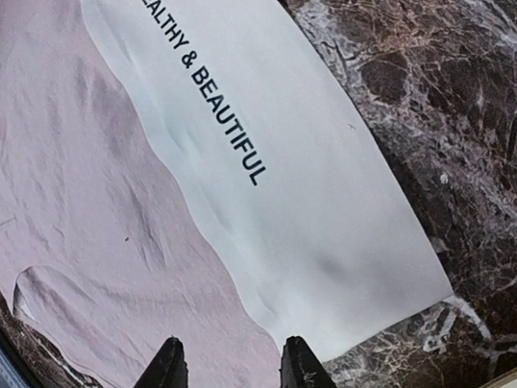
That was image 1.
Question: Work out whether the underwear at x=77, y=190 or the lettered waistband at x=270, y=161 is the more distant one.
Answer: underwear

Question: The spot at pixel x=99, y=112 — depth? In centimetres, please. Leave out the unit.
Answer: 14.1

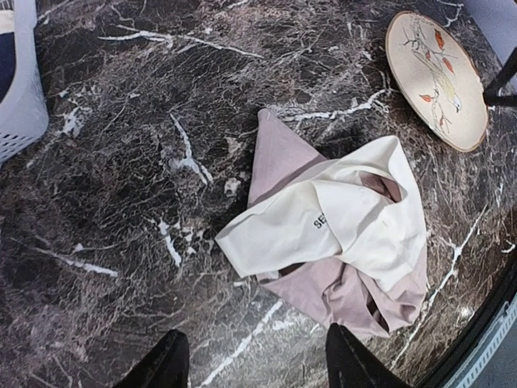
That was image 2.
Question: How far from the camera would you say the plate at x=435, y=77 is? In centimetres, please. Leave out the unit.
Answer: 28.7

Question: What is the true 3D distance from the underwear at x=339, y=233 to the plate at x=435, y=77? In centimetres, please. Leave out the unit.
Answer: 26.1

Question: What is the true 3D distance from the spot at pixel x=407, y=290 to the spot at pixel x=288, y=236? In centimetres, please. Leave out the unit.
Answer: 13.6

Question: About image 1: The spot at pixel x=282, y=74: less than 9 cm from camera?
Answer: No.

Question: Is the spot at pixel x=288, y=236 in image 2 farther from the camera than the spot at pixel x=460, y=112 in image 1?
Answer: Yes.

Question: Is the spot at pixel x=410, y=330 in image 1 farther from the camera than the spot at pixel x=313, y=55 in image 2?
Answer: No.

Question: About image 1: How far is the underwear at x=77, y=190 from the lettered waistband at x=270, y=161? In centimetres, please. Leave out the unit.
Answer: 10.7

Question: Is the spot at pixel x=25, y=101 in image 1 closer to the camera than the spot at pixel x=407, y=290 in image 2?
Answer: Yes.

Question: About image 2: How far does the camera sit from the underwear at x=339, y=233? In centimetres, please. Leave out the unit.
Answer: 22.2

